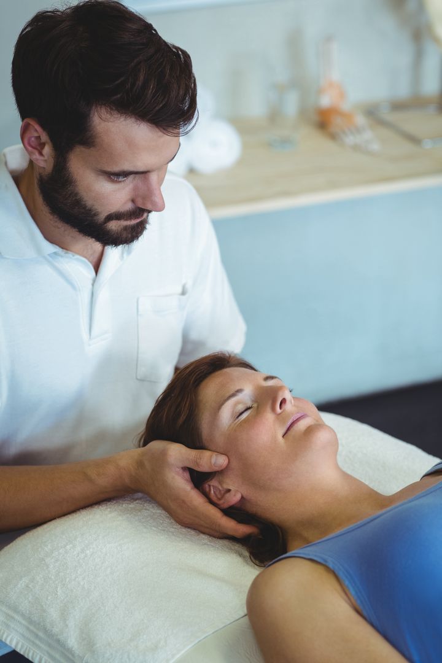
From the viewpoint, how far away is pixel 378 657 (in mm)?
995

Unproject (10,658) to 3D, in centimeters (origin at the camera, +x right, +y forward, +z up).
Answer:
(-38, 140, -59)

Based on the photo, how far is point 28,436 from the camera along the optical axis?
155cm

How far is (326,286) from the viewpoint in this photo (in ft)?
8.91

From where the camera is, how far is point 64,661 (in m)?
1.17

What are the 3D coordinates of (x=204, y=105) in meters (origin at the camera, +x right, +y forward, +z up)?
(-0.05, 2.27, 0.66)

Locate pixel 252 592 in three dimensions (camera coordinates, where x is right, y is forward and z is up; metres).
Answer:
(0.04, 1.10, -0.37)

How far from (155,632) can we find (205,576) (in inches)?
5.5

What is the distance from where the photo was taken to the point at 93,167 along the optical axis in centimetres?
134

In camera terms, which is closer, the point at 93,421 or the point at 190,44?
the point at 93,421

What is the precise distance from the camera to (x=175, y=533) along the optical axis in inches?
52.5

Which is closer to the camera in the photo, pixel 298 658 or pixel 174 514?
pixel 298 658

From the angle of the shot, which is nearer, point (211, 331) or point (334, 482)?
point (334, 482)

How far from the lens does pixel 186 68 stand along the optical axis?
1.37 meters

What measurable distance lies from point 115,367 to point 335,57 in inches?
55.2

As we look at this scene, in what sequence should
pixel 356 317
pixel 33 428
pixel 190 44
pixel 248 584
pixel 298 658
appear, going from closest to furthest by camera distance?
pixel 298 658, pixel 248 584, pixel 33 428, pixel 190 44, pixel 356 317

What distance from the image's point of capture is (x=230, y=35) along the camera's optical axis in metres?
2.40

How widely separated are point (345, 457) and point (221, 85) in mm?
1394

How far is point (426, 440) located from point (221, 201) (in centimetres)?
117

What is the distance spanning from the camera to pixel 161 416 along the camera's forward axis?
4.74ft

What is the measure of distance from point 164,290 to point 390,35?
4.72 ft

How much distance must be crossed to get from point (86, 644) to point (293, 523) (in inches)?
15.3

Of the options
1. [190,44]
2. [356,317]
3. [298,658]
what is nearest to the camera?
[298,658]
